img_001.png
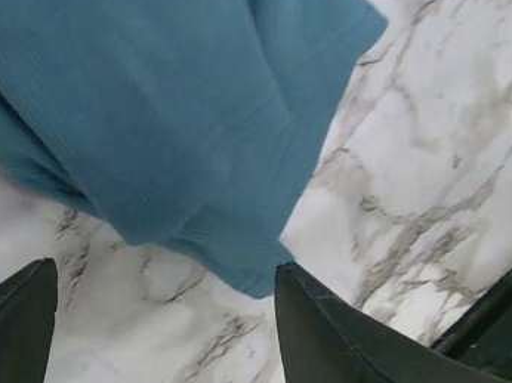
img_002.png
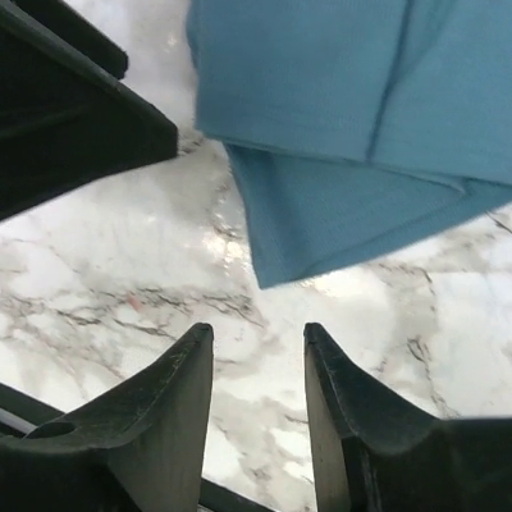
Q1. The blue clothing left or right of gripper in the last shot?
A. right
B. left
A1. A. right

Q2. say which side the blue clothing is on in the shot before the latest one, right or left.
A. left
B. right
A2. A. left

